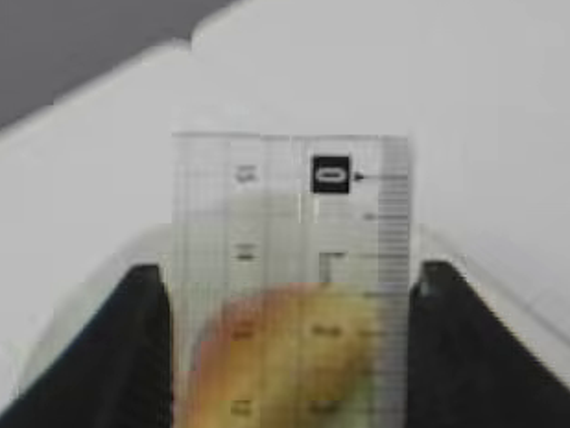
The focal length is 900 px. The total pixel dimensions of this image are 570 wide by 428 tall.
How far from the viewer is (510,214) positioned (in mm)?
535

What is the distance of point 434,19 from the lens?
2.323 ft

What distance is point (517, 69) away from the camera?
63.0 centimetres

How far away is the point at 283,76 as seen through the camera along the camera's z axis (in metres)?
0.714

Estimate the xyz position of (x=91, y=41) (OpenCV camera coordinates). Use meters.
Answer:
(-0.268, -0.237, 1.233)

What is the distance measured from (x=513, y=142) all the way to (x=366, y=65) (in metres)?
0.156

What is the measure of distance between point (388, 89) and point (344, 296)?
544mm

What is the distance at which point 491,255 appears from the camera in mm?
516

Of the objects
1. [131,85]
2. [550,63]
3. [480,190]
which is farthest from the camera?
[131,85]

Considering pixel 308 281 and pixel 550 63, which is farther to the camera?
pixel 550 63

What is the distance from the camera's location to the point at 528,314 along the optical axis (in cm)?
48.3

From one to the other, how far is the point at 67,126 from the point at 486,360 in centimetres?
69.3

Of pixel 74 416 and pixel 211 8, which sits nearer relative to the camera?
pixel 74 416

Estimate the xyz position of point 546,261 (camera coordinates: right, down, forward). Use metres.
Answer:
(0.143, 0.025, 0.502)

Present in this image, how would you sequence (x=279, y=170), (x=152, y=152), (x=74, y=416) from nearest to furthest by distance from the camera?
1. (x=74, y=416)
2. (x=279, y=170)
3. (x=152, y=152)

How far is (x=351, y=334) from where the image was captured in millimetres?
127

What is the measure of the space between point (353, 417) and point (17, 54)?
1163 mm

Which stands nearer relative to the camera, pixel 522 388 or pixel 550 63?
pixel 522 388

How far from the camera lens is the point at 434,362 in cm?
9.9

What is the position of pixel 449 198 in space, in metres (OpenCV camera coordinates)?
(0.101, -0.010, 0.559)

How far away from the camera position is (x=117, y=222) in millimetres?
635

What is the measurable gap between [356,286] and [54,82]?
3.886 feet

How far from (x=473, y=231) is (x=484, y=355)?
449 mm
